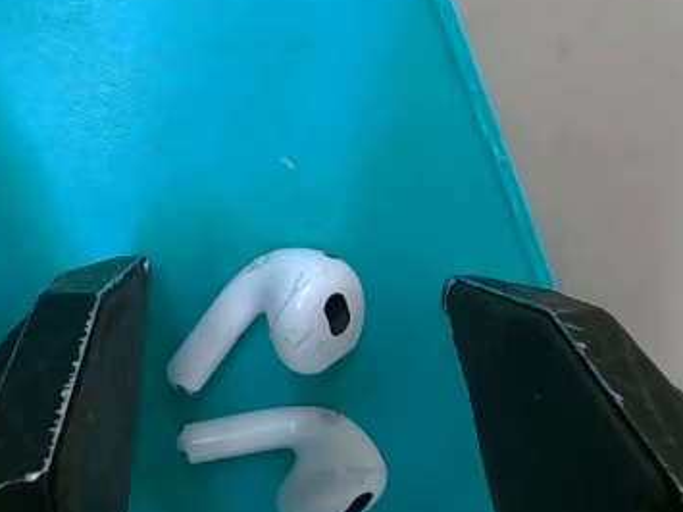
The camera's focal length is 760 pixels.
What distance is there between the teal tray at x=122, y=18 and the surface at x=49, y=139?
=> A straight line from the teal tray at x=122, y=18 to the surface at x=49, y=139 would be 1.9 cm long.
Tell me the distance from the viewpoint to the teal tray at x=122, y=18.
=> By my estimate, the teal tray at x=122, y=18 is 9.8 cm from the camera.
Compute the norm of the vector from the surface at x=585, y=33 to the surface at x=431, y=283.
=> The surface at x=585, y=33 and the surface at x=431, y=283 are 3.9 cm apart.
How far away does the surface at x=431, y=283 sit from the point where this was shot?
=> The camera depth at the surface at x=431, y=283 is 11.0 cm.
Estimate the distance between the camera and the surface at x=585, y=33.
=> From the viewpoint of this photo, the surface at x=585, y=33 is 10.5 cm away.
